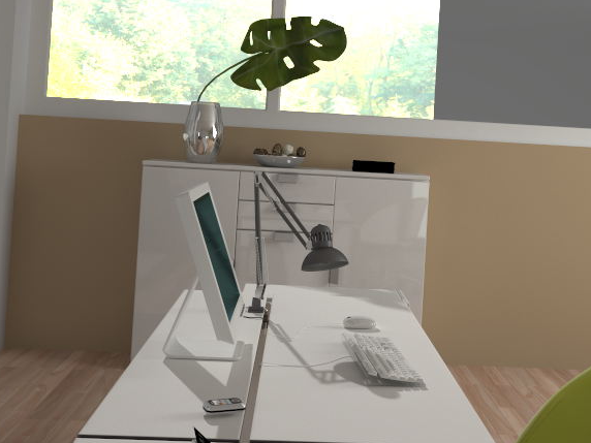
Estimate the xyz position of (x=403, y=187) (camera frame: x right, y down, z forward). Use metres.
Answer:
(0.58, -0.18, 4.86)

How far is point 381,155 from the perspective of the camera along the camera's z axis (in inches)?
205

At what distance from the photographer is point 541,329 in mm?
5312

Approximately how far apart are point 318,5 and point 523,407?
250cm

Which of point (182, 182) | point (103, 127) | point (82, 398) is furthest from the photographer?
point (103, 127)

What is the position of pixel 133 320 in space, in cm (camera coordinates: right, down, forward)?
(-84, 51, 493)

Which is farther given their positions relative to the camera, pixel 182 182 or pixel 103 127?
pixel 103 127

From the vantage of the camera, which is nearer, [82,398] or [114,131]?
[82,398]

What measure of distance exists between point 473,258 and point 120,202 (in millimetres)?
2045

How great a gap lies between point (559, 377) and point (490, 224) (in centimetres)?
93

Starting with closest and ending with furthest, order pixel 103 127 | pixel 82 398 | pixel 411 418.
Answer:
pixel 411 418
pixel 82 398
pixel 103 127

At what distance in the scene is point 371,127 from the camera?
17.4 ft

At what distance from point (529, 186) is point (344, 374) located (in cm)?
324

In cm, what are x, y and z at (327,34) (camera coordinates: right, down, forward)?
(17, -103, 493)

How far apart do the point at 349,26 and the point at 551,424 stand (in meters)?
3.44

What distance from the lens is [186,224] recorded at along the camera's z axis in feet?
7.27

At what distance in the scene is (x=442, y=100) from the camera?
5.30 metres

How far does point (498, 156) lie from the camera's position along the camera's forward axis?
521cm

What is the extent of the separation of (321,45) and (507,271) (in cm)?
171

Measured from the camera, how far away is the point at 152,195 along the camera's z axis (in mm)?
4867

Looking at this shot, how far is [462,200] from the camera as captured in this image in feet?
17.2

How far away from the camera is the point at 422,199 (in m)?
4.87
